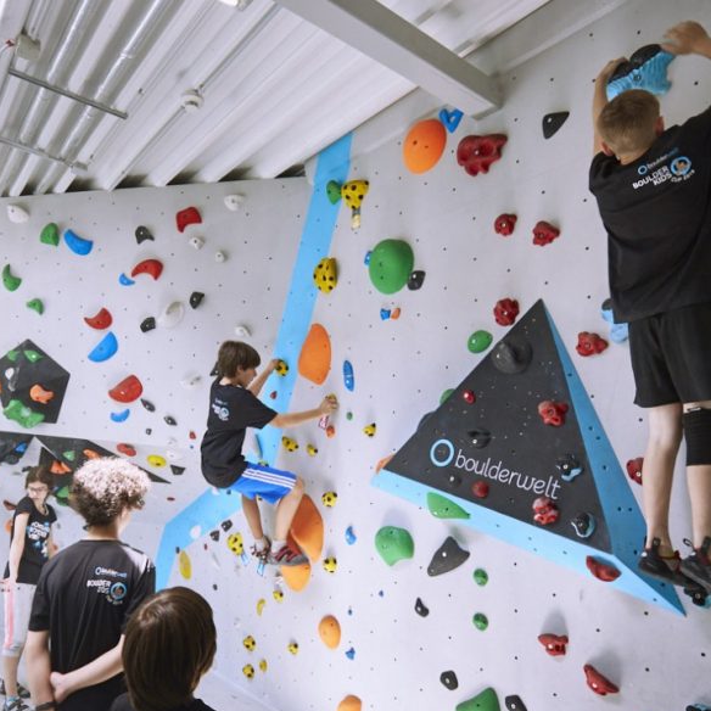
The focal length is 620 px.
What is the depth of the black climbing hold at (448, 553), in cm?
243.4
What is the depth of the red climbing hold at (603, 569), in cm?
189.6
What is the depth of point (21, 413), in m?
4.172
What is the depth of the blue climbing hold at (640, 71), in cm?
179.5
